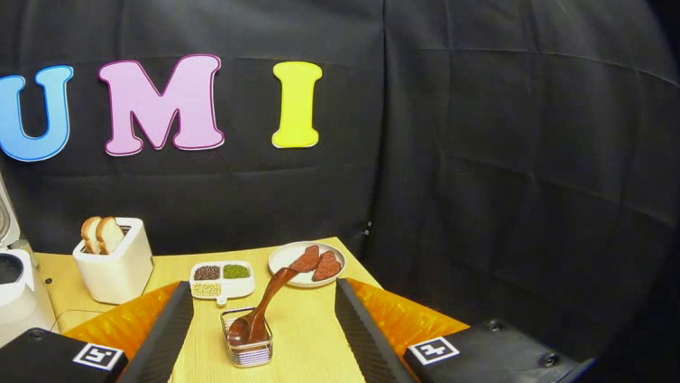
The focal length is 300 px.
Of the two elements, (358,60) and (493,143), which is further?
(358,60)

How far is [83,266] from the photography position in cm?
41.0

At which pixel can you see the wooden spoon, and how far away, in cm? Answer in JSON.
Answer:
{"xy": [262, 308], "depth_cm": 43.7}

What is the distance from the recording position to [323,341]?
0.493m

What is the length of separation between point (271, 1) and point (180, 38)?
0.337 m

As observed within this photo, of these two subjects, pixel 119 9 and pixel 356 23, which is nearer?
pixel 119 9

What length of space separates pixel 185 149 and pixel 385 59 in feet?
2.705

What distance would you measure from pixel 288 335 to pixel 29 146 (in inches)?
36.50

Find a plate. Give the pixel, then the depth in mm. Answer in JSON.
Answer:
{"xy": [284, 260], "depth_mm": 746}

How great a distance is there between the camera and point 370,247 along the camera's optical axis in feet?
3.842

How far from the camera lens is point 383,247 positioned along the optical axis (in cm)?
112.4

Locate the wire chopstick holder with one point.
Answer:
(246, 348)

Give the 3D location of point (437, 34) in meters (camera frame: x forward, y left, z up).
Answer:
(0.825, -0.378, 0.570)

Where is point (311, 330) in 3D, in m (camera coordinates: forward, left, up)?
(0.523, 0.036, -0.315)

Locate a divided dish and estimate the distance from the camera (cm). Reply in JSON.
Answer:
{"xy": [221, 275], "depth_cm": 65.9}

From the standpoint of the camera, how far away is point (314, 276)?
0.673 meters

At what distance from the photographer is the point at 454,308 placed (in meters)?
0.882

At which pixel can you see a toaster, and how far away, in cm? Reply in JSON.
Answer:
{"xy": [115, 266], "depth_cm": 44.6}

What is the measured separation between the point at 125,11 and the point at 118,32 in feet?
0.276

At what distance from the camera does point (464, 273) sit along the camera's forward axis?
2.843ft

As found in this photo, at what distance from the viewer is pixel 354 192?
109.8 centimetres
